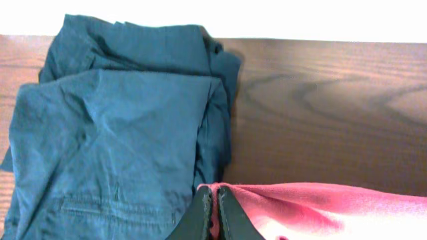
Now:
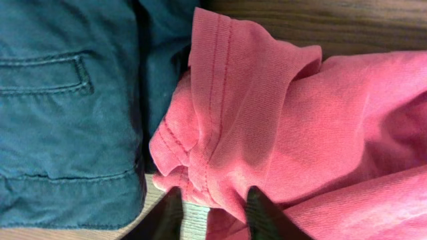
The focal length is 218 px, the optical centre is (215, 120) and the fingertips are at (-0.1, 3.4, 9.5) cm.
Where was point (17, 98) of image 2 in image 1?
[145, 226]
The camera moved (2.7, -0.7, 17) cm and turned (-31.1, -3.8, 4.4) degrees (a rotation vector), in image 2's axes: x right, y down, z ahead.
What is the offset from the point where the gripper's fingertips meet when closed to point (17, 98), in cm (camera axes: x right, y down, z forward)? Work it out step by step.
In image 1: (145, 226)
Lens distortion: small
Corrected for the turn = (145, 226) rotated by (31.1, 3.8, -4.4) degrees = (170, 104)
Parallax in x = 170 - 17 = 153 px
Pixels from centre = 170 - 215 = -45 px
Depth = (focal length × move right - pixels from centre × move ahead) / parallax = (218 × 2.7 - (-45) × 17) / 153 = (588.6 - (-765)) / 153 = 1353.6 / 153 = 8.8 cm
Right of the camera ≈ -8.2 cm
Down from the camera ≈ -0.9 cm
From the fingertips = (right, down, depth) - fingertips = (-8.2, -0.9, 8.8) - (-0.1, 3.4, 9.5) = (-8.1, -4.3, -0.7) cm
Would the fingertips close on that exact spot? no
